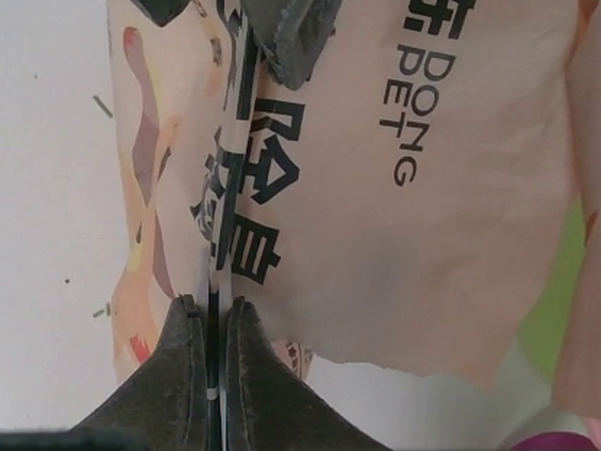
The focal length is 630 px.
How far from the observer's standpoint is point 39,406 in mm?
299

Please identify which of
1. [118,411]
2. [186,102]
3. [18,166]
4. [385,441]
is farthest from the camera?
[385,441]

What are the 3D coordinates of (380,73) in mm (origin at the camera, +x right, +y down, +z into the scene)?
(17, -33, 139)

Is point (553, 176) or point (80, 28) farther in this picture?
point (80, 28)

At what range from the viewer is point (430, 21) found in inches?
5.48

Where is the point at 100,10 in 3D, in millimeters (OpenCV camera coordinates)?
(-91, -98, 277)

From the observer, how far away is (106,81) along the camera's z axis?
0.932 ft

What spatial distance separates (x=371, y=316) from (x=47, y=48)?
200 mm

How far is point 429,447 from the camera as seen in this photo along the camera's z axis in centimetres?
41.4

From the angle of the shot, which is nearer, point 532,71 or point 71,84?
point 532,71

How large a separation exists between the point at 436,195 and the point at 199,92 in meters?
0.06

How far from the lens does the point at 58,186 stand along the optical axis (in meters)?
0.28

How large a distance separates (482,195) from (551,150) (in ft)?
0.06

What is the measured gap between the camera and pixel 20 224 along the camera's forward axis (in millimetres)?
280

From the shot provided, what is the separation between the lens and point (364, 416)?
1.270ft

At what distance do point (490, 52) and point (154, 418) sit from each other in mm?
109

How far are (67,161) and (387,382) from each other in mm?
230

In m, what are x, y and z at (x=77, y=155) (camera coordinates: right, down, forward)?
(-0.105, -0.033, 0.285)

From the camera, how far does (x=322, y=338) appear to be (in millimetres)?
157

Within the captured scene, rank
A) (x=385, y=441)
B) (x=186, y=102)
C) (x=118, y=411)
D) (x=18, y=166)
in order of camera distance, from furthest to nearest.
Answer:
(x=385, y=441)
(x=18, y=166)
(x=186, y=102)
(x=118, y=411)

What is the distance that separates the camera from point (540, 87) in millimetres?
149

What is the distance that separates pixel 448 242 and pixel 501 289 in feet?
0.07

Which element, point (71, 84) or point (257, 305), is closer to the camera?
point (257, 305)
